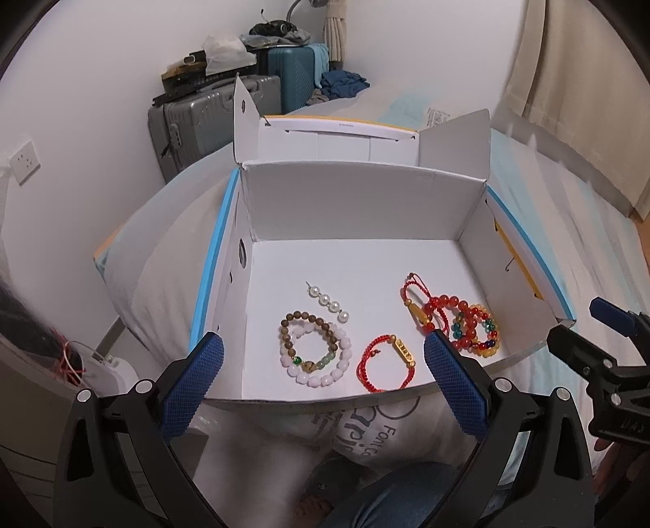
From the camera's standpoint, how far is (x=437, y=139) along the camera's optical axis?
0.411m

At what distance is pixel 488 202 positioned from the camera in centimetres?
29.0

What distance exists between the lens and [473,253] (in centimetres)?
33.7

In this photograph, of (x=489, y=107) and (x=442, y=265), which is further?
(x=489, y=107)

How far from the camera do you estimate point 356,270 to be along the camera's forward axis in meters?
0.322

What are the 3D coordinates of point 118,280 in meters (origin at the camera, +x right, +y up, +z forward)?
(-0.342, -0.023, 0.312)

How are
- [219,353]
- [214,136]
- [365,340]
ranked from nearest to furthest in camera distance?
[219,353] < [365,340] < [214,136]

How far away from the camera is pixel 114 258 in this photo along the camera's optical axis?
33.3 cm

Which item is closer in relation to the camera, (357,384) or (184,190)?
(357,384)

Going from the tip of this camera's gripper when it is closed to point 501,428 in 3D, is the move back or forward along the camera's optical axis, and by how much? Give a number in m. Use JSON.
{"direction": "back", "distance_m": 0.086}

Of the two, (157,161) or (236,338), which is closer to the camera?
(236,338)

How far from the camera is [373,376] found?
0.776ft

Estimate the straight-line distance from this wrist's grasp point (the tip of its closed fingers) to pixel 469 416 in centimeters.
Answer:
8.6

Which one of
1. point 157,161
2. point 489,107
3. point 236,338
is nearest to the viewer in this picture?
point 236,338

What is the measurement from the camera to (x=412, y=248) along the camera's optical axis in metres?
0.354

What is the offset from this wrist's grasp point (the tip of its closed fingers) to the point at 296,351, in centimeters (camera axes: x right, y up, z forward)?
(-2.7, -5.3, 11.9)

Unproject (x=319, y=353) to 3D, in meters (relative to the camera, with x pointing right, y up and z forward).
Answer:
(-0.004, -0.090, 0.249)

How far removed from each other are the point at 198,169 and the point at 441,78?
1.174 meters

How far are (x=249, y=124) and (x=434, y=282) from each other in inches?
13.86

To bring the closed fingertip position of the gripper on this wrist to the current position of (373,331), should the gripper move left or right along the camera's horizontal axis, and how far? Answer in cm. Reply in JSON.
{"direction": "right", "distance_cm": 5.7}

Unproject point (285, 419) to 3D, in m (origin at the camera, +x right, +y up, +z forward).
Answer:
(-0.036, -0.149, 0.209)

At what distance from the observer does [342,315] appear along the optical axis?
0.278m

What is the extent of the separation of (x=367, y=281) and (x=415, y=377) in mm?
133

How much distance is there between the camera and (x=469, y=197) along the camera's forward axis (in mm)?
309

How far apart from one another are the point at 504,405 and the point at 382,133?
533 mm

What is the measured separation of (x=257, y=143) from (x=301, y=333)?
14.26 inches

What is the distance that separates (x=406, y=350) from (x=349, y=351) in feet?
0.208
